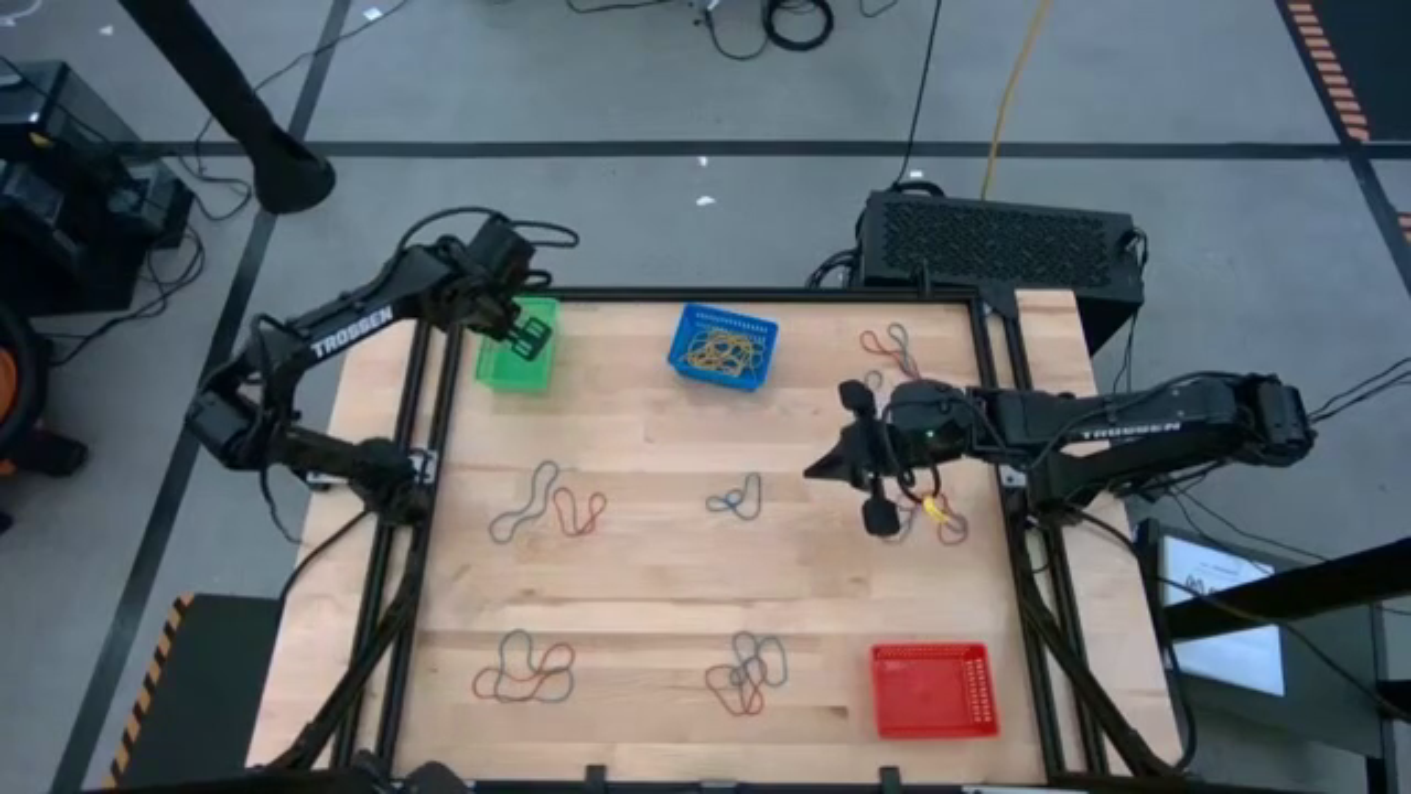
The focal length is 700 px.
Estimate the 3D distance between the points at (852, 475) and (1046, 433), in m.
0.21
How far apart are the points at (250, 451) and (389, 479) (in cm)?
24.0
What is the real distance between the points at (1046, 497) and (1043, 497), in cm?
0.3
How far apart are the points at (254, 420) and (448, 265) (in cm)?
24.7
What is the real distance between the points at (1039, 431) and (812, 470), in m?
0.27
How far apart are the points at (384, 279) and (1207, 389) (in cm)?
84.6
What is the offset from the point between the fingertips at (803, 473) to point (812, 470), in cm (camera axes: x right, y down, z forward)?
0.9, -0.4, -1.4
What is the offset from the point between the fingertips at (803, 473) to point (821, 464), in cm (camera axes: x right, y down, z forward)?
1.9, -1.3, -2.0
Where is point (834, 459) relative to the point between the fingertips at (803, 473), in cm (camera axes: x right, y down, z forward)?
3.5, -1.9, -2.5
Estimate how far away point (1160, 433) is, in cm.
71.2
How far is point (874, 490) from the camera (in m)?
0.83
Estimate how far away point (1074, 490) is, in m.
0.87
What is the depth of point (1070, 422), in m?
0.73
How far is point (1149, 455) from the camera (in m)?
0.80
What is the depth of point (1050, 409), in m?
0.74
